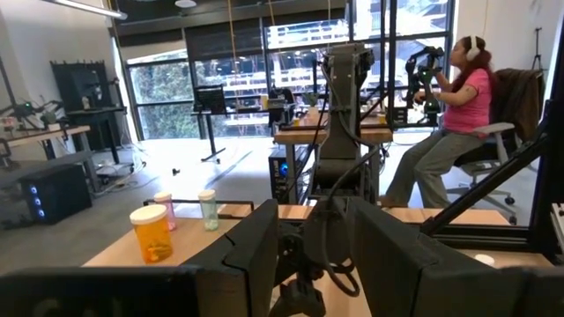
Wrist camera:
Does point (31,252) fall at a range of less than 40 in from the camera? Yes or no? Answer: No.
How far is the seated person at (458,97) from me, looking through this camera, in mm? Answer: About 1868 mm.
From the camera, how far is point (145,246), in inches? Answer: About 14.7 in.
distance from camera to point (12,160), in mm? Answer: About 2722 mm.
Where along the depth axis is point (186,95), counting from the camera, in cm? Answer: About 474.0 cm.
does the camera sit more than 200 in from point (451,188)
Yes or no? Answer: No.
